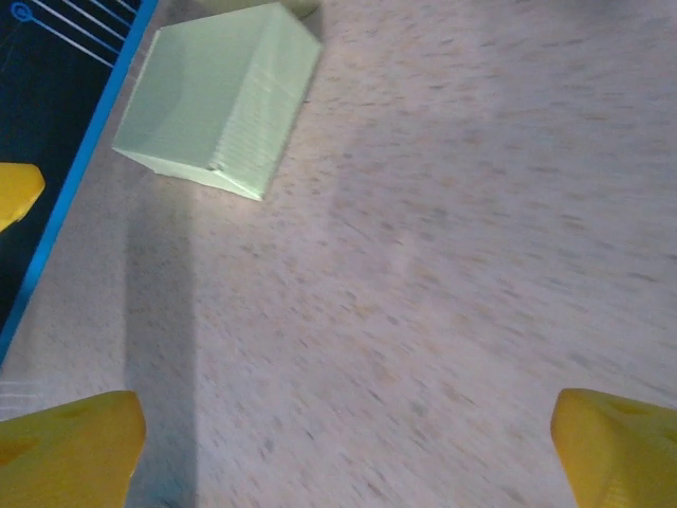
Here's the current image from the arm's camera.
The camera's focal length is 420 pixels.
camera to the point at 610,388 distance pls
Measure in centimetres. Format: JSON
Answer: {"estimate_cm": 13.2}
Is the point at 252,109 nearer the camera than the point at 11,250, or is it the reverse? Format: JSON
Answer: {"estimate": "point at 252,109"}
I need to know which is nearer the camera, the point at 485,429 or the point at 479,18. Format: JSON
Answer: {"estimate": "point at 485,429"}
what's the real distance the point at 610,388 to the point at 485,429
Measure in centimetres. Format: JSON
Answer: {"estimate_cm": 4.4}
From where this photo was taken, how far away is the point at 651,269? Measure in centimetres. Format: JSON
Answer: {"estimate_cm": 13.4}
